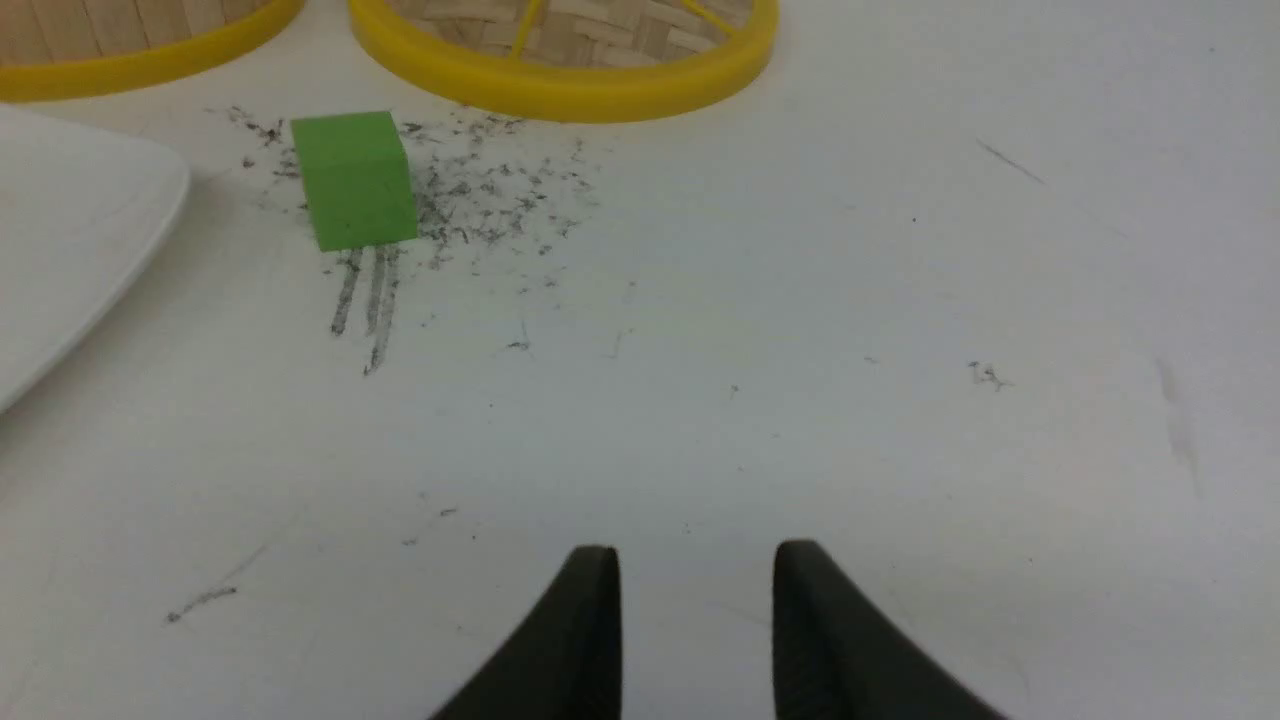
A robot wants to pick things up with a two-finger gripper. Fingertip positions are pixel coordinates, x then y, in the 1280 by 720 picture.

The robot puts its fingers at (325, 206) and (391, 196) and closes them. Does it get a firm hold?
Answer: No

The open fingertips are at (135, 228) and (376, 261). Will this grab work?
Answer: No

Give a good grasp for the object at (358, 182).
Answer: [[276, 212], [436, 191]]

